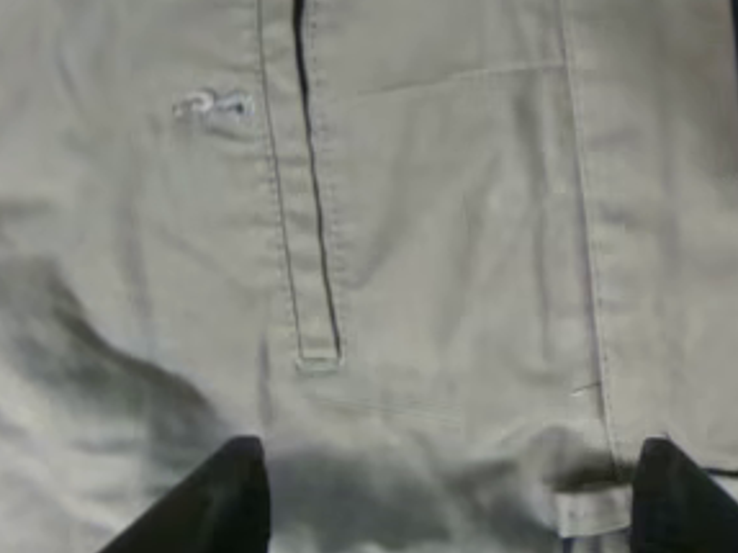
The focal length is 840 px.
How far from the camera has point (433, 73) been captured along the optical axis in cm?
23.2

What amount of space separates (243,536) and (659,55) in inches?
6.47

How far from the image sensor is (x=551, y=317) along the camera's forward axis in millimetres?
224

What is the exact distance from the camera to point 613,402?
0.220 m

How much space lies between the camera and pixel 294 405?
26.2 centimetres

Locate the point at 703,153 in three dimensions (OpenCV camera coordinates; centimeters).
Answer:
(8.3, -3.1, 19.9)

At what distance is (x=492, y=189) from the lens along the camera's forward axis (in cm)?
22.8

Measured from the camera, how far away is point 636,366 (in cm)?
21.5

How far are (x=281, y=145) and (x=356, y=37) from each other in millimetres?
39

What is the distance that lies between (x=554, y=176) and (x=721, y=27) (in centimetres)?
5.7

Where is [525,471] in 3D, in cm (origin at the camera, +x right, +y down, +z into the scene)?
(4.4, 5.4, 23.3)

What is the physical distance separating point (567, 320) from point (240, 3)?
0.450 feet

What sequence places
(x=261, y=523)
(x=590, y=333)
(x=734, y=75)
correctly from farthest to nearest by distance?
(x=590, y=333), (x=734, y=75), (x=261, y=523)

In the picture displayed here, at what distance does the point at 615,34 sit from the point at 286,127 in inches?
3.96

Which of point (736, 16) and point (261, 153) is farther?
point (261, 153)

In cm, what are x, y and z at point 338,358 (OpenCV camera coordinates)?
(-0.8, 2.4, 25.3)

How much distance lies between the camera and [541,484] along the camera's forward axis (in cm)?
23.1

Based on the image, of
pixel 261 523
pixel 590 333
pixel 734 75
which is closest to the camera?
pixel 261 523

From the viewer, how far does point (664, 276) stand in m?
0.208

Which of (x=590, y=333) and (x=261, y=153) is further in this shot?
(x=261, y=153)

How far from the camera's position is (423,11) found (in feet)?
0.763

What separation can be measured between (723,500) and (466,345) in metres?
0.159
